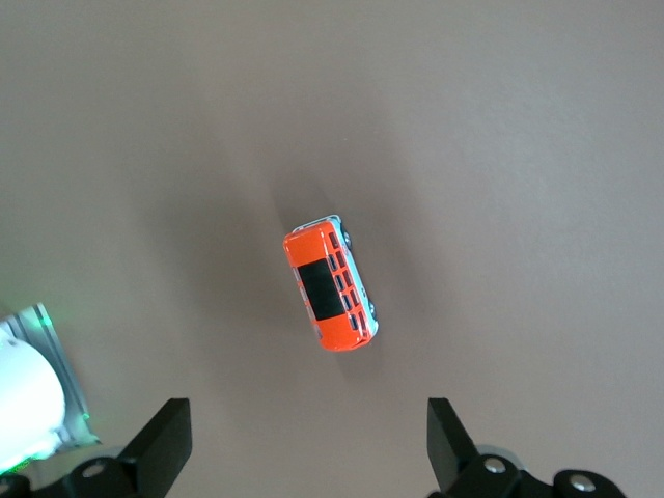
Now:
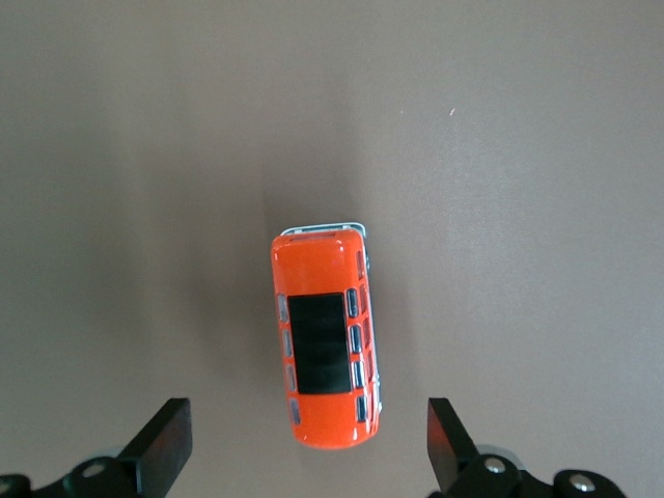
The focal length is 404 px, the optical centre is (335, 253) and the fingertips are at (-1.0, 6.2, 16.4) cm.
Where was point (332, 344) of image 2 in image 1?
[326, 288]
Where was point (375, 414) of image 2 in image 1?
[366, 323]
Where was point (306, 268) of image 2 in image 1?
[303, 249]
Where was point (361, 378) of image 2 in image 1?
[349, 304]
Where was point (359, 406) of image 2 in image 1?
[352, 320]
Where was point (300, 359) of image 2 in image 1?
[312, 301]
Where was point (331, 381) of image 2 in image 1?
[332, 309]
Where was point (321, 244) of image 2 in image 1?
[308, 233]
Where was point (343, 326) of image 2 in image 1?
[330, 277]
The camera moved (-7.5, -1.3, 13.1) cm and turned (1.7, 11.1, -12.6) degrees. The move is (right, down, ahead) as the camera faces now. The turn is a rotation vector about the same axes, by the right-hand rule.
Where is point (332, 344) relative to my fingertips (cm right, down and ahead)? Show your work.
Match in image 1: (326, 288)
Lens distortion: small
With the camera's turn undone = (326, 288) rotated by (-1.7, -11.1, 12.6) degrees = (238, 289)
Parallax in x = 238 − 332 = -94 px
Pixels from centre = 238 − 335 = -97 px
Depth = (focal length × move right − pixels from centre × move ahead) ÷ parallax = (404 × (-7.5) − (-97) × 13.1) ÷ (-94) = (-3030 − (-1270.7)) ÷ (-94) = -1759.3 ÷ (-94) = 18.7 cm
Right of the camera = (x − centre x) × depth ÷ focal length = (332 − 335) × 18.7 ÷ 404 = -0.1 cm
Down from the camera = (y − centre y) × depth ÷ focal length = (344 − 253) × 18.7 ÷ 404 = 4.2 cm
Offset = (right, down, depth) − fingertips = (-0.1, 4.2, 18.7) − (-1.0, 6.2, 16.4) = (0.9, -2.0, 2.3) cm
Between the fingers? no
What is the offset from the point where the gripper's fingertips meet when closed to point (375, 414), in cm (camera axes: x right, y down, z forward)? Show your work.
Match in image 1: (366, 323)
Lens distortion: small
With the camera's turn undone = (366, 323) rotated by (-1.7, -11.1, 12.6) degrees = (270, 332)
Parallax in x = 270 − 375 = -105 px
Pixels from centre = 270 − 335 = -65 px
Depth = (focal length × move right − pixels from centre × move ahead) ÷ parallax = (404 × (-7.5) − (-65) × 13.1) ÷ (-105) = (-3030 − (-851.5)) ÷ (-105) = -2178.5 ÷ (-105) = 20.7 cm
Right of the camera = (x − centre x) × depth ÷ focal length = (375 − 335) × 20.7 ÷ 404 = 2.0 cm
Down from the camera = (y − centre y) × depth ÷ focal length = (414 − 253) × 20.7 ÷ 404 = 8.2 cm
Offset = (right, down, depth) − fingertips = (2.0, 8.2, 20.7) − (-1.0, 6.2, 16.4) = (3.0, 2.0, 4.3) cm
Between the fingers? no
